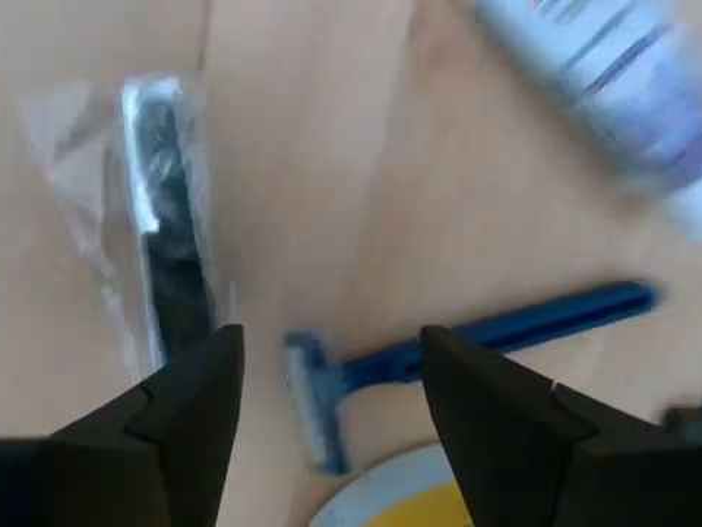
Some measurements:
Prompt: How far sideways must you move the gripper to be aligned with the white tube at (617, 88)? Answer in a sentence.
Response: Centering the tool tip on the white tube at (617, 88) calls for a sideways translation of 2.7 in right.

Prompt: Up or down in the image to point at the white tube at (617, 88)? Answer in a sentence.
Response: To aim directly at the white tube at (617, 88), the end effector must shift, in its own camera frame, up.

Prompt: Would the gripper have to move left or right to meet the blue razor at (552, 318)? Answer in a sentence.
Response: Aligning the TCP with the blue razor at (552, 318) requires a shift to the right.

